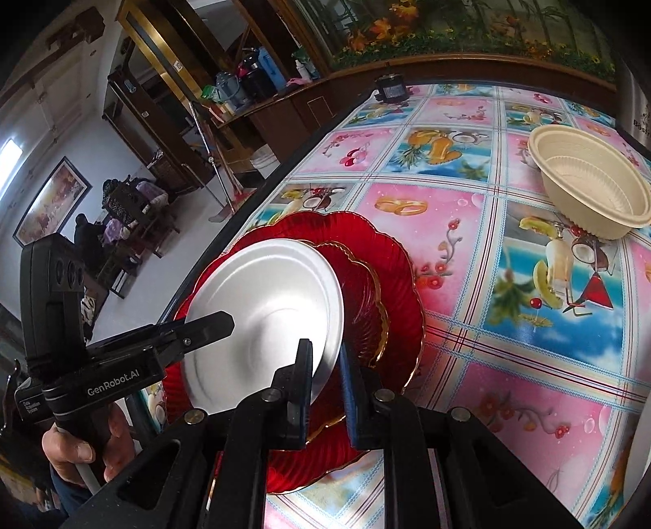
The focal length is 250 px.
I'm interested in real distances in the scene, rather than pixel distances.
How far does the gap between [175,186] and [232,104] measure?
253.3 centimetres

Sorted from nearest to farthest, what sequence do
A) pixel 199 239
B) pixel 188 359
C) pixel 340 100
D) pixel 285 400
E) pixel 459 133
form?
pixel 285 400 → pixel 188 359 → pixel 459 133 → pixel 340 100 → pixel 199 239

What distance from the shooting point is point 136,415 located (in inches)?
8.34

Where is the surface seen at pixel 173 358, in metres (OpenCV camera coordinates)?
(-0.087, 0.045, 0.123)

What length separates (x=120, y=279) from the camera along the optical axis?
2.818m

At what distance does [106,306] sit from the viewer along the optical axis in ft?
9.404

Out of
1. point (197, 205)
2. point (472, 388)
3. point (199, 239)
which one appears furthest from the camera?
point (197, 205)

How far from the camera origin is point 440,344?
0.143 metres

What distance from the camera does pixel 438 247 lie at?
18.2cm

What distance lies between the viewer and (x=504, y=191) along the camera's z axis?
17.7 cm

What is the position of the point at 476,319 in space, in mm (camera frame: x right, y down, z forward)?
(101, 25, 139)

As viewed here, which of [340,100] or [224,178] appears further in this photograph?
[224,178]

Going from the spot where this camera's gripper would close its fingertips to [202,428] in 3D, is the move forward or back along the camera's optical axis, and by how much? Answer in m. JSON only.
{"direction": "back", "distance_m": 0.068}

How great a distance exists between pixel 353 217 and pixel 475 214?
0.111 metres

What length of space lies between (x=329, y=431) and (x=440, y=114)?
438 mm

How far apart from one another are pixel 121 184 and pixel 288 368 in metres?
3.090

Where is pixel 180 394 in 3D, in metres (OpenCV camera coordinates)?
(-0.110, 0.088, 0.157)

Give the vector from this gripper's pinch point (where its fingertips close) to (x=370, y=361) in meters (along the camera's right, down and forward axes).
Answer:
(0.026, 0.008, 0.002)

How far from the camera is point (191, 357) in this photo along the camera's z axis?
0.160m

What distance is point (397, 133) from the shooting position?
0.311 m

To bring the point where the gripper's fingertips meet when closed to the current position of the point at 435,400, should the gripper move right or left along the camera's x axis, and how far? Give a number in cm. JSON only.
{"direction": "right", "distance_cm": 6.6}

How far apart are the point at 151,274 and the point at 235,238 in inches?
112.14

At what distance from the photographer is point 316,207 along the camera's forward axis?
0.280m

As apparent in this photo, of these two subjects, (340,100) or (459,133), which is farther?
(340,100)

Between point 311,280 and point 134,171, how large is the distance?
4757 mm

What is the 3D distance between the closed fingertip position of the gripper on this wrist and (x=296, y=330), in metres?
0.052

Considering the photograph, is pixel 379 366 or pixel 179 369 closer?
pixel 379 366
